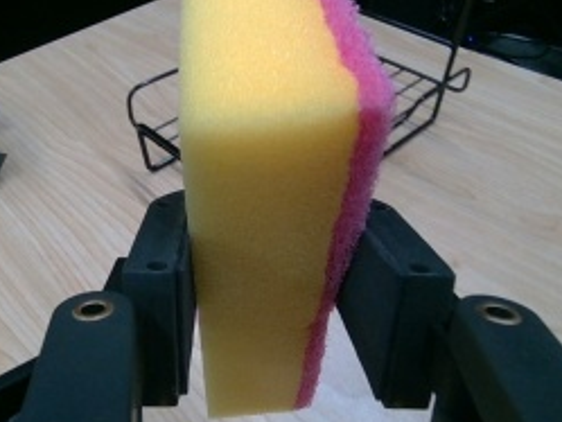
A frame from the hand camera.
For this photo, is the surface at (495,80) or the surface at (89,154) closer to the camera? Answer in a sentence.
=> Between the surface at (495,80) and the surface at (89,154), the lens is nearest to the surface at (89,154).
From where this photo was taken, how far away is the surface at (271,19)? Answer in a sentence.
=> The z-distance from the camera to the surface at (271,19) is 6.6 cm.
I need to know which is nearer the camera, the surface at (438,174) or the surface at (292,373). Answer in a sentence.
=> Measured from the camera, the closer of the surface at (438,174) and the surface at (292,373) is the surface at (292,373).
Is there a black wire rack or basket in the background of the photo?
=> Yes, a black wire rack or basket is visible in the background.
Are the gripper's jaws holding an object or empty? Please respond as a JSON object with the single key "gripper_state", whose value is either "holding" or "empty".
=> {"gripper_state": "holding"}
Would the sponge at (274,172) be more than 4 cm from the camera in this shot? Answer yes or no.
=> Yes
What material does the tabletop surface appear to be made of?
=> The tabletop appears to be made of light-coloured wood or a wood-effect laminate.
